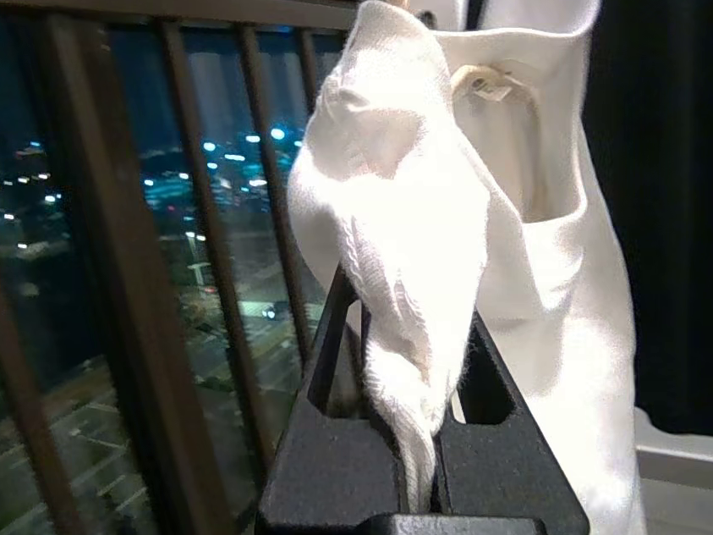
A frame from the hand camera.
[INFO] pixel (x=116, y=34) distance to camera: 0.533 m.
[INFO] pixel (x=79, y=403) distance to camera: 0.515 m.
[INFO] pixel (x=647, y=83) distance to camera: 0.572 m.
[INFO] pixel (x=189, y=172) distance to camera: 0.617 m.
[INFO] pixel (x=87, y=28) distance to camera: 0.505 m.
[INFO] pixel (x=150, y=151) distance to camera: 0.574 m.
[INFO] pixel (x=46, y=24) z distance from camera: 0.466 m.
